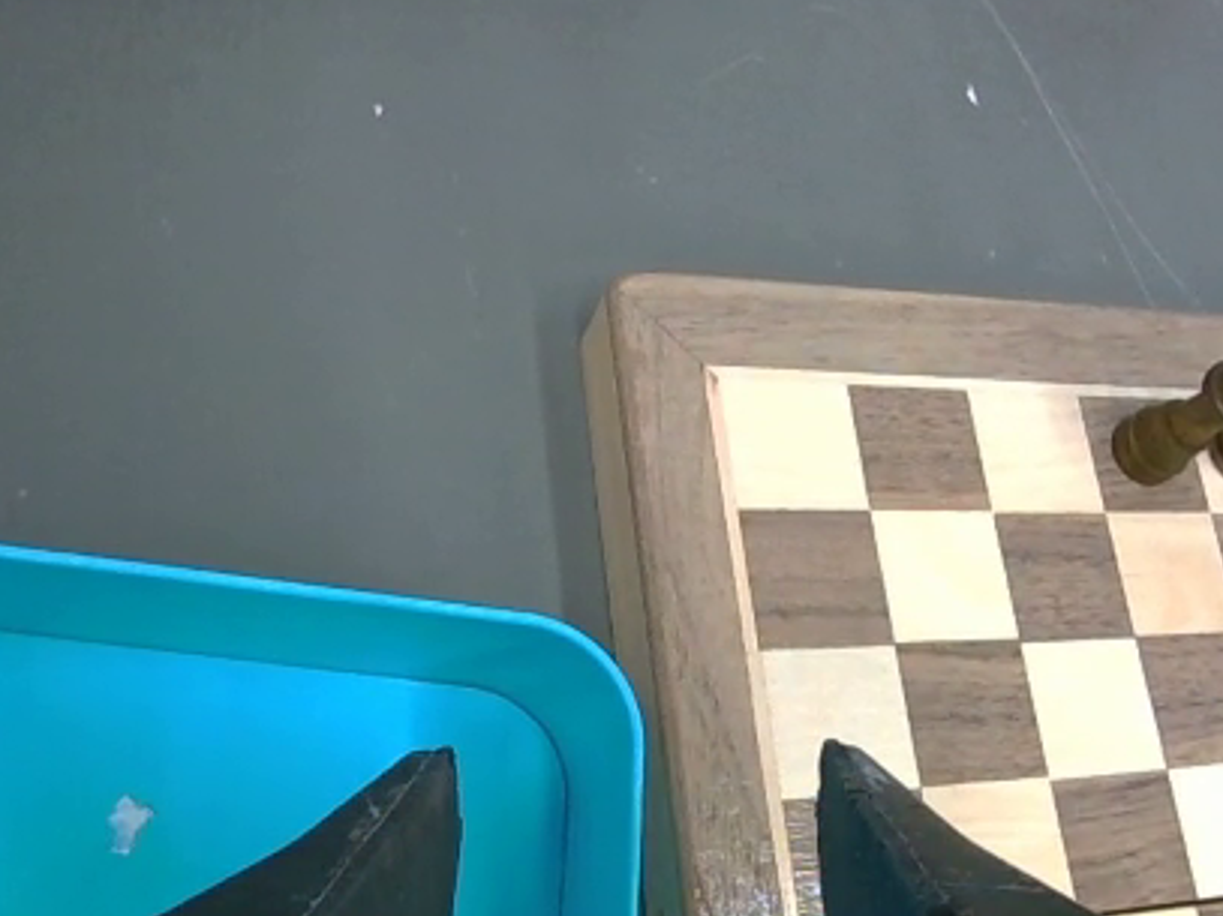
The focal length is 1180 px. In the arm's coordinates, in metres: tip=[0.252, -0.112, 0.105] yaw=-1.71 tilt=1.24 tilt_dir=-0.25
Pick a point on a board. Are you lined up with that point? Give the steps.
Board: at (881, 542)
Where the gripper would land if lowered straight down: (499, 873)
Gap right in the image ≈ 0.074 m
Gap up in the image ≈ 0.069 m
Image right, in the arm's axes = (cos(yaw), sin(yaw)) = (cos(-1.71), sin(-1.71)) = (-0.139, -0.990)
Image up, in the arm's axes = (-sin(yaw), cos(yaw)) = (0.990, -0.139)
Move = gap right × image right + gap up × image up = 0.074 × (-0.139, -0.990) + 0.069 × (0.990, -0.139) = (0.058, -0.083) m
New position = tip + move = (0.252, -0.112) + (0.058, -0.083) = (0.310, -0.195) m
Distance to move = √(0.058² + (-0.083)²) = 0.101 m
Lined up (within 0.02 m)? 0.101 ≥ 0.02, so no
